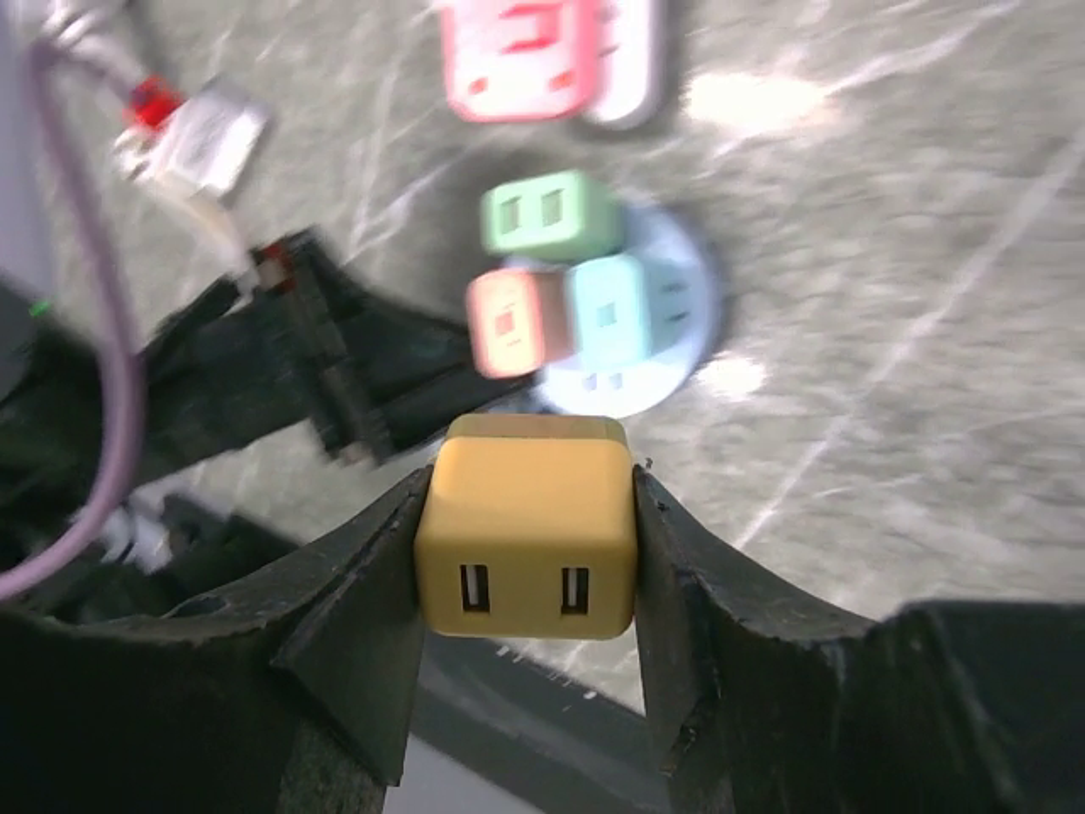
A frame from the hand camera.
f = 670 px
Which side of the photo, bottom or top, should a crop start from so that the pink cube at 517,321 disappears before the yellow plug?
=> Top.
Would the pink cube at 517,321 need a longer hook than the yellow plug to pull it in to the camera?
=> Yes.
